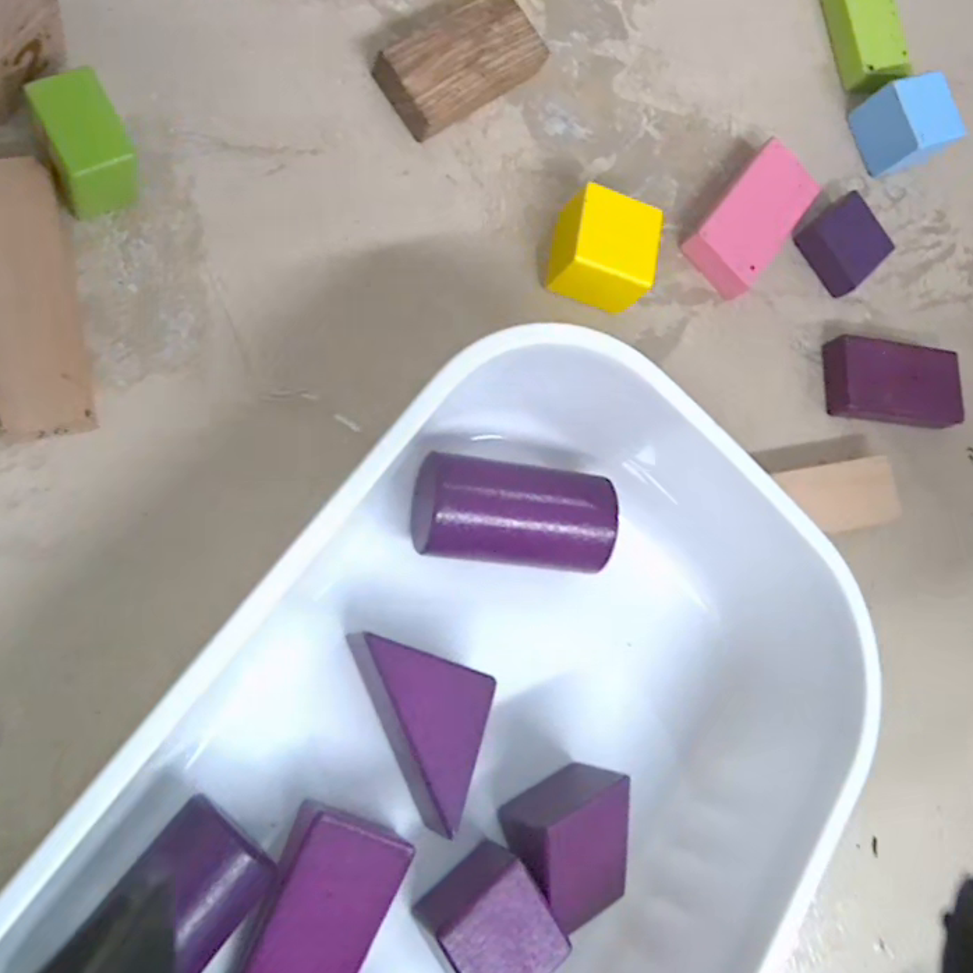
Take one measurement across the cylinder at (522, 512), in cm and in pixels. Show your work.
Actual span ≈ 6.2 cm
Edges: (413, 501), (616, 523)
Apparent span = sqrt((616 - 413)^2 + (523 - 501)^2) = 204 px
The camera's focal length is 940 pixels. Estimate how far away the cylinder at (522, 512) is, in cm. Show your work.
Distance = focal length * actual span / apparent span = 940 * 6.2 / 204 = 28.6 cm
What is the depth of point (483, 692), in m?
0.264
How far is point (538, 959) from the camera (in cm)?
25.1
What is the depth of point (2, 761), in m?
0.241
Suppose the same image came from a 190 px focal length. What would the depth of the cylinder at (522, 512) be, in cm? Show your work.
Distance = focal length * actual span / apparent span = 190 * 6.2 / 204 = 5.8 cm
